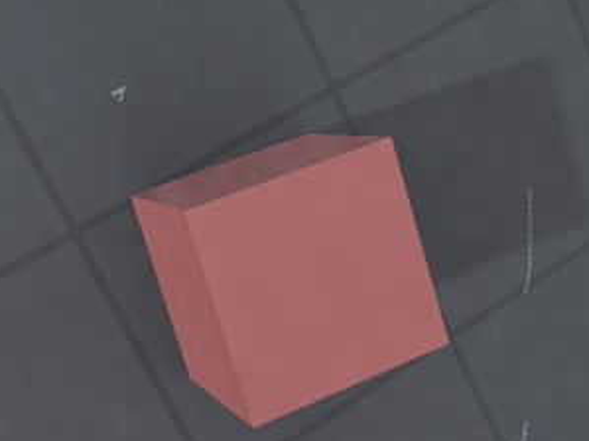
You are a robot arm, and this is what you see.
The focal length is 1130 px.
> What's the distance from my viewpoint to point (162, 402)? Tell me briefly.
It's roughly 8.6 inches from the lens.
> What's the distance from my viewpoint to the cube at (292, 272)? Tell me briefly.
It's roughly 7.3 inches from the lens.
> What's the distance from my viewpoint to point (231, 191)? Tell me briefly.
It's roughly 7.2 inches from the lens.
